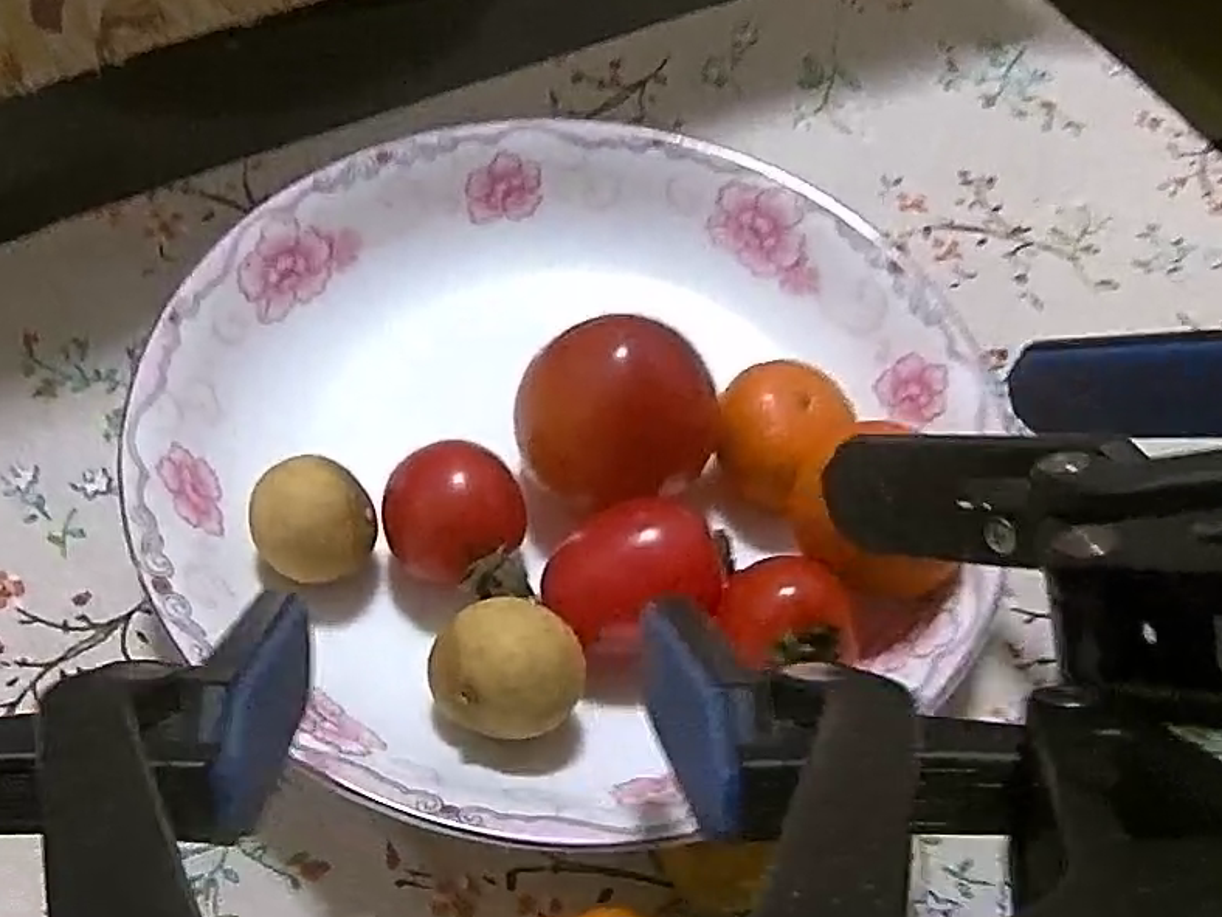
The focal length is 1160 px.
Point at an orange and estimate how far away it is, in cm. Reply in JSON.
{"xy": [783, 411], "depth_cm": 23.6}
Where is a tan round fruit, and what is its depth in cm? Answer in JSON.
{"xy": [507, 663], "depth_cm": 19.7}
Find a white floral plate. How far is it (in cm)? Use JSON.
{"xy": [371, 314], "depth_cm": 27.9}
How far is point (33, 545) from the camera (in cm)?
24.5
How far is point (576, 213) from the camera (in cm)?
29.5
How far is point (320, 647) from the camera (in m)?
0.219
